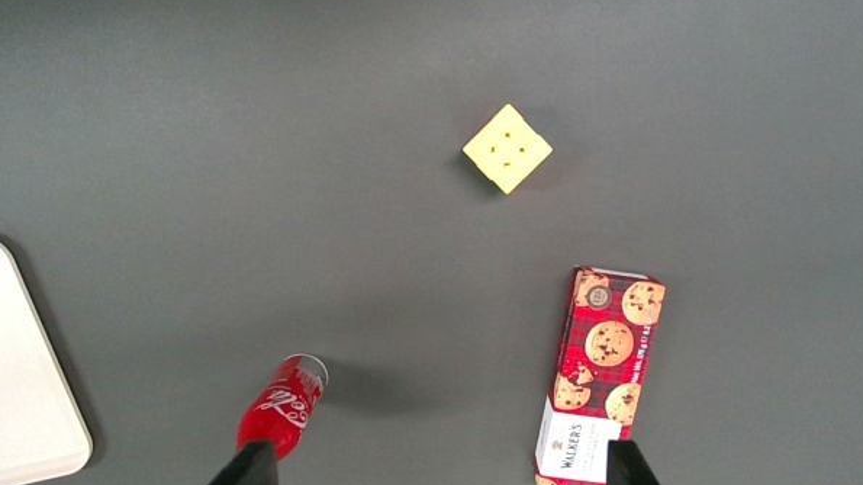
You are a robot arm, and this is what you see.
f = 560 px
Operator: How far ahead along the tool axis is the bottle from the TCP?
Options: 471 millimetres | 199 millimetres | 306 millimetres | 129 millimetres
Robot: 306 millimetres
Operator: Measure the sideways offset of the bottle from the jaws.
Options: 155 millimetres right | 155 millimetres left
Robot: 155 millimetres left
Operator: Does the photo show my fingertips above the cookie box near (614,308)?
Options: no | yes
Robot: no
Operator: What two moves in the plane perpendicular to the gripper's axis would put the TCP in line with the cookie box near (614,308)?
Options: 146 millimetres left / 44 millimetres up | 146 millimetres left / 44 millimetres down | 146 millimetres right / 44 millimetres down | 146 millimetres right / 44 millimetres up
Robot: 146 millimetres right / 44 millimetres down
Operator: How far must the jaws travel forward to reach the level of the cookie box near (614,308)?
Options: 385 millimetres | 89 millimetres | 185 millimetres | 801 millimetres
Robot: 385 millimetres
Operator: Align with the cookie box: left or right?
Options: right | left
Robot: right
